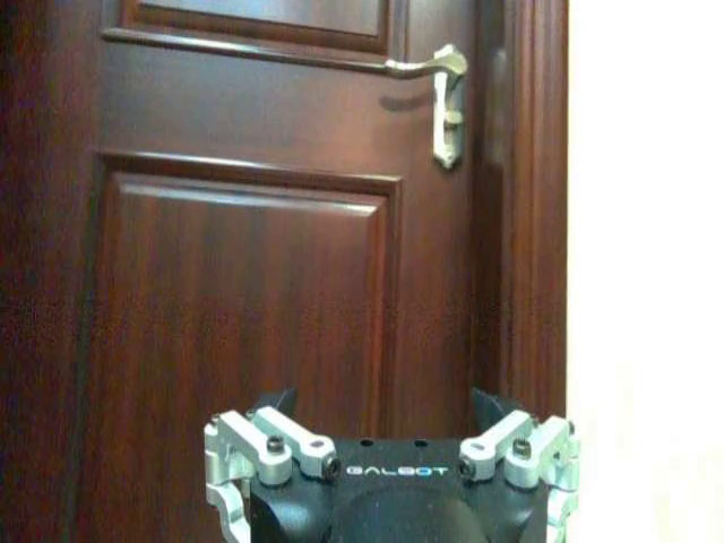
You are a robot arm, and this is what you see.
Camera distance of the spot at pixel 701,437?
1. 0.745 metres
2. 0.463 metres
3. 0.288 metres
2
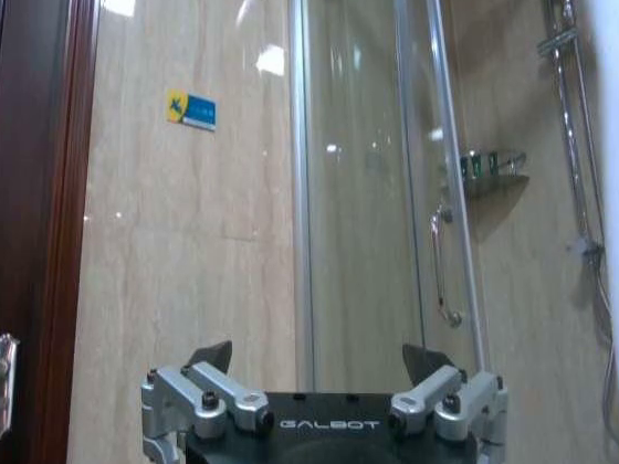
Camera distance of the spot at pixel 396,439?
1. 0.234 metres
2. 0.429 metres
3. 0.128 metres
3
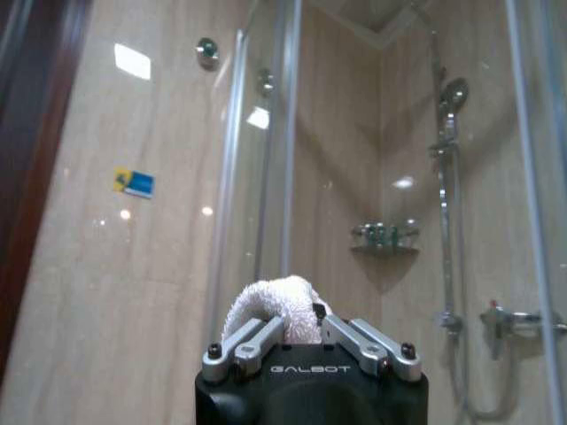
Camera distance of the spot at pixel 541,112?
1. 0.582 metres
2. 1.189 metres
1
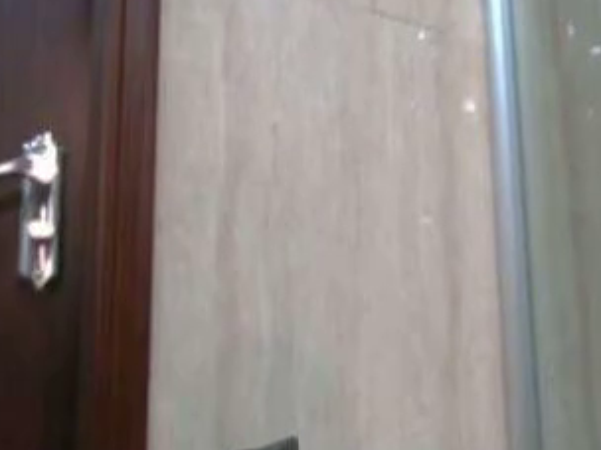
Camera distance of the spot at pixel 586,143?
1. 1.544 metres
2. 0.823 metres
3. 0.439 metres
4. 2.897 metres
2
